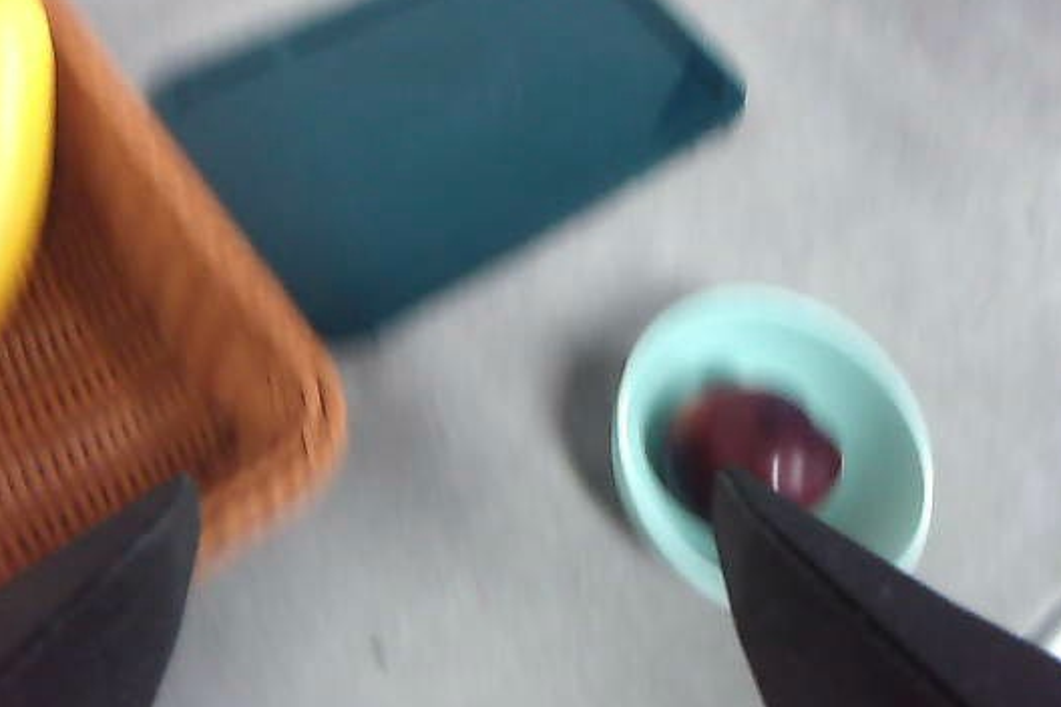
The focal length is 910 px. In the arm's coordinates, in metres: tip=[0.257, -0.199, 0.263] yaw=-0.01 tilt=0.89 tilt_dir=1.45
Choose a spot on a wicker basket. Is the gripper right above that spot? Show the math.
Wicker basket: at (151, 356)
Going straight down, the gripper lands at: (380, 690)
Gap right in the image ≈ -0.094 m
Gap up in the image ≈ 0.118 m
Image right, in the arm's axes = (cos(yaw), sin(yaw)) = (cos(-0.01), sin(-0.01)) = (1.000, -0.010)
Image up, in the arm's axes = (-sin(yaw), cos(yaw)) = (0.010, 1.000)
Move = gap right × image right + gap up × image up = -0.094 × (1.000, -0.010) + 0.118 × (0.010, 1.000) = (-0.093, 0.119) m
Target = tip + move = (0.257, -0.199) + (-0.093, 0.119) = (0.164, -0.080) m
Distance to move = √((-0.093)² + 0.119²) = 0.151 m
Lined up (within 0.02 m)? 0.151 ≥ 0.02, so no
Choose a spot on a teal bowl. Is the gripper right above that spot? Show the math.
Teal bowl: at (772, 338)
Going straight down, the gripper lands at: (380, 690)
Gap right in the image ≈ 0.154 m
Gap up in the image ≈ 0.129 m
Image right, in the arm's axes = (cos(yaw), sin(yaw)) = (cos(-0.01), sin(-0.01)) = (1.000, -0.010)
Image up, in the arm's axes = (-sin(yaw), cos(yaw)) = (0.010, 1.000)
Move = gap right × image right + gap up × image up = 0.154 × (1.000, -0.010) + 0.129 × (0.010, 1.000) = (0.155, 0.127) m
Target = tip + move = (0.257, -0.199) + (0.155, 0.127) = (0.412, -0.072) m
Distance to move = √(0.155² + 0.127²) = 0.200 m
Lined up (within 0.02 m)? 0.200 ≥ 0.02, so no
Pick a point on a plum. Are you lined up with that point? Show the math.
Plum: at (750, 428)
Going straight down, the gripper lands at: (380, 690)
Gap right in the image ≈ 0.129 m
Gap up in the image ≈ 0.081 m
Image right, in the arm's axes = (cos(yaw), sin(yaw)) = (cos(-0.01), sin(-0.01)) = (1.000, -0.010)
Image up, in the arm's axes = (-sin(yaw), cos(yaw)) = (0.010, 1.000)
Move = gap right × image right + gap up × image up = 0.129 × (1.000, -0.010) + 0.081 × (0.010, 1.000) = (0.130, 0.080) m
Target = tip + move = (0.257, -0.199) + (0.130, 0.080) = (0.387, -0.119) m
Distance to move = √(0.130² + 0.080²) = 0.153 m
Lined up (within 0.02 m)? 0.153 ≥ 0.02, so no
